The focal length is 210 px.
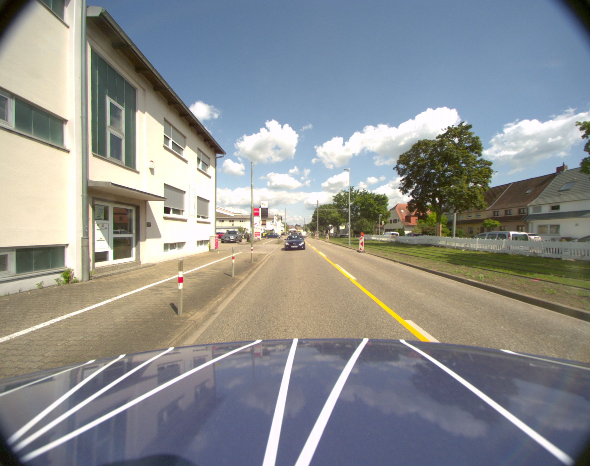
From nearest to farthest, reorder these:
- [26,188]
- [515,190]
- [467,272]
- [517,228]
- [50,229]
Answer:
1. [26,188]
2. [50,229]
3. [467,272]
4. [517,228]
5. [515,190]

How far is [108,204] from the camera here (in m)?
6.65

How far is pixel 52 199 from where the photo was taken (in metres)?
5.06

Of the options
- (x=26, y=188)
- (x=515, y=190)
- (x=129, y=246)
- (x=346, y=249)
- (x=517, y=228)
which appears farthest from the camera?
(x=515, y=190)

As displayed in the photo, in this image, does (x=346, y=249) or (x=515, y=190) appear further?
(x=515, y=190)

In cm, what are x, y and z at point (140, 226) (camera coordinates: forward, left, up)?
(802, 603, 32)

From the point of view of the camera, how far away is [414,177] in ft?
80.6

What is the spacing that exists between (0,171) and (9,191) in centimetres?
40

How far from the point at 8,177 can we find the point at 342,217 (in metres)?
69.4

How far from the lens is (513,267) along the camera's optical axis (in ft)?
32.2

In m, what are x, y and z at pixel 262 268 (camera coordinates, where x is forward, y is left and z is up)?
(9.60, 1.58, -1.55)

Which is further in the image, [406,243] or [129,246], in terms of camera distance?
[406,243]

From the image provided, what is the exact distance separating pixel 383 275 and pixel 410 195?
23.3 metres

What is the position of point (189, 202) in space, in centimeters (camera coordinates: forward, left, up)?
(1168, 600, 186)

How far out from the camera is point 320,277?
7.48 meters

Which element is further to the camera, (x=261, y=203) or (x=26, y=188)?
(x=261, y=203)

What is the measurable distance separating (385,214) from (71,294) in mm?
42051

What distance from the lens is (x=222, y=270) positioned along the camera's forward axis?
842 cm

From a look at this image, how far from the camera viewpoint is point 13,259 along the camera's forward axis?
4423mm

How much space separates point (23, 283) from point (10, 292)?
10.0 inches

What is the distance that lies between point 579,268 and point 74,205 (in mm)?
19569

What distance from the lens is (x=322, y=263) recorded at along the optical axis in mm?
10469

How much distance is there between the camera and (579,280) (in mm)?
7119
